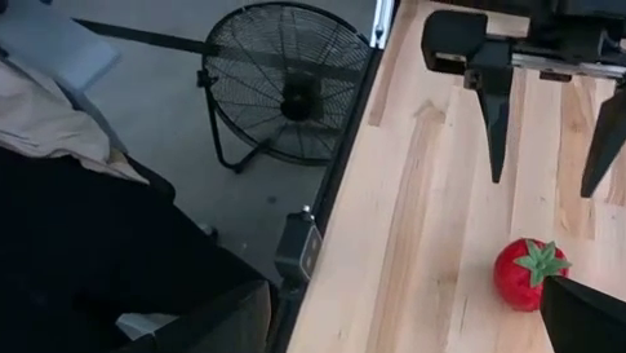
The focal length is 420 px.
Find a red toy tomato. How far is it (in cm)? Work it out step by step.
Position in the image: (531, 260)
Endpoints: (502, 297), (554, 245)
Size in pixels = sqrt((554 - 502)^2 + (297 - 245)^2) = 74 px
Actual size ≈ 6.4 cm
Depth = focal length * actual size / size in pixels = 420 * 6.4 / 74 = 36.3 cm
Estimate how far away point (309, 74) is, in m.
1.145
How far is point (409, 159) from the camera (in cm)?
47.5
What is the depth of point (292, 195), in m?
1.436
